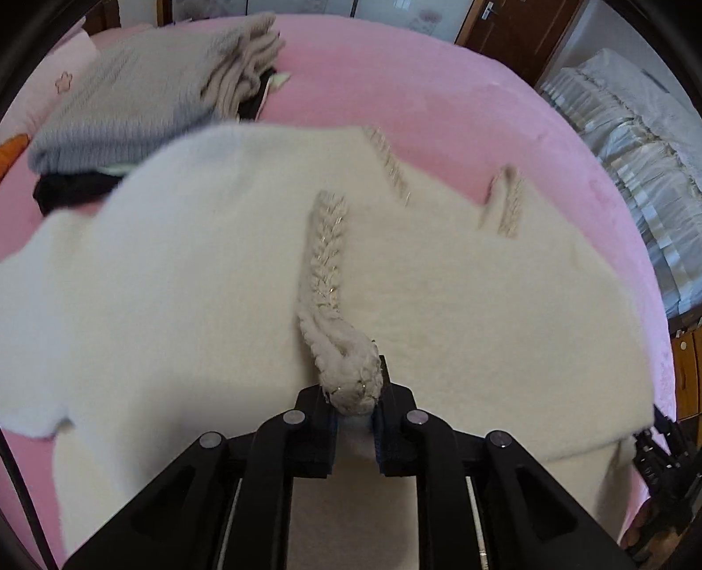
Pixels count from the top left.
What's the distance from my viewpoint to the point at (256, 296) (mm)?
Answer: 138 millimetres
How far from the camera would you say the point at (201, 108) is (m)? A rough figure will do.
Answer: 0.15 metres
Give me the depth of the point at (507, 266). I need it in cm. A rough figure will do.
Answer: 19 centimetres
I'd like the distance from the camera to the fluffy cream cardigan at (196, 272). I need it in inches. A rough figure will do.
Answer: 5 inches
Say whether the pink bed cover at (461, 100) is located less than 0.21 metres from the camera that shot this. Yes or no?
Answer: no
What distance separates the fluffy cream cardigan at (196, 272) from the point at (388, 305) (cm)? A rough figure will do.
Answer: 11 centimetres
